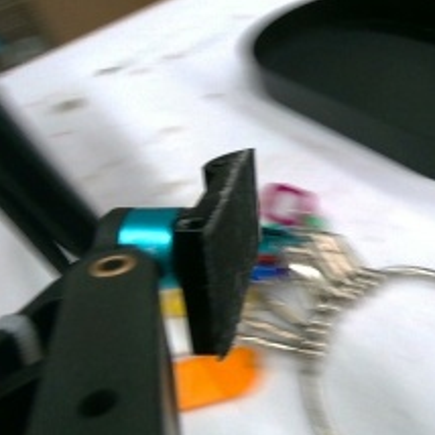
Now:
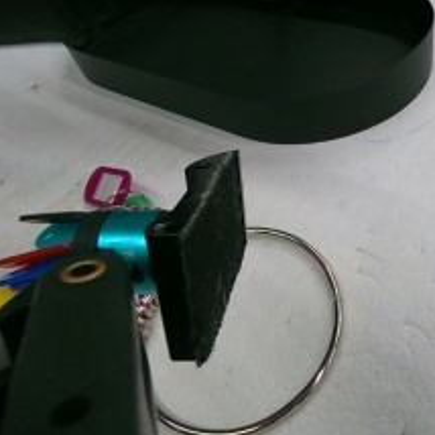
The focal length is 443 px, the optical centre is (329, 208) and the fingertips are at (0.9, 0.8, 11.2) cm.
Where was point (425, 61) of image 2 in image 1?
out of view
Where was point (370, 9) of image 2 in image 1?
out of view
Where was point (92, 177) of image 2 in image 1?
[268, 193]
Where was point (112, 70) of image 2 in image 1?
[285, 86]
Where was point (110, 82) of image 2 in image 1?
[284, 97]
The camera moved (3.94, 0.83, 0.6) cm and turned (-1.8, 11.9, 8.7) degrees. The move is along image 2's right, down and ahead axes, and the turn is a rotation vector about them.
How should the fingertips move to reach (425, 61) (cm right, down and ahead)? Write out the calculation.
Same point in image 1: out of view, so can't triangulate
Depth ≈ 25.0 cm
Right of the camera = (x - centre x) * depth / focal length = (425 - 329) * 25.0 / 443 = 5.4 cm
Down from the camera = (y - centre y) * depth / focal length = (61 - 208) * 25.0 / 443 = -8.3 cm
Offset = (right, down, depth) - fingertips = (5.4, -8.3, 25.0) - (0.9, 0.8, 11.2) = (4.5, -9.1, 13.8) cm
Is that point where the fingertips would close? no
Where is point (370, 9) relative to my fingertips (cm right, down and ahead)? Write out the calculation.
Same point in image 1: out of view, so can't triangulate
Depth ≈ 32.1 cm
Right of the camera = (x - centre x) * depth / focal length = (370 - 329) * 32.1 / 443 = 3.0 cm
Down from the camera = (y - centre y) * depth / focal length = (9 - 208) * 32.1 / 443 = -14.4 cm
Offset = (right, down, depth) - fingertips = (3.0, -14.4, 32.1) - (0.9, 0.8, 11.2) = (2.1, -15.2, 20.9) cm
Is that point where the fingertips would close? no
